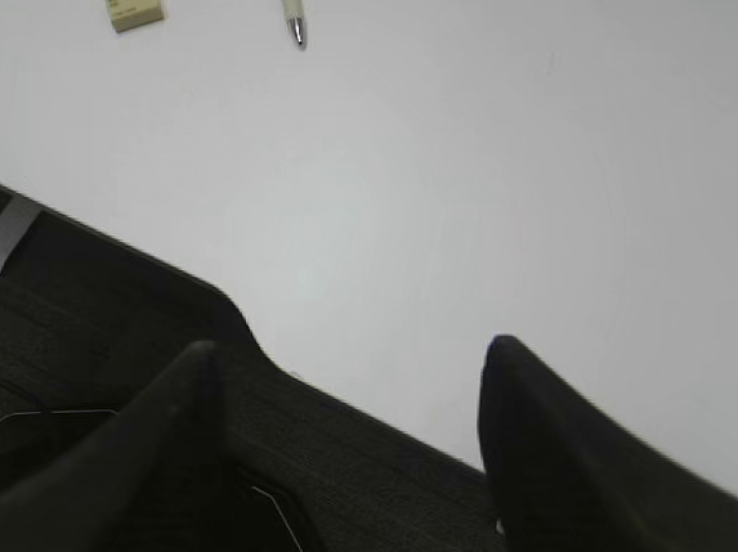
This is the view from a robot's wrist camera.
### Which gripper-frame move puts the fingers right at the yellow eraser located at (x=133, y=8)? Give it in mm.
left: 130 mm, up: 49 mm and forward: 324 mm

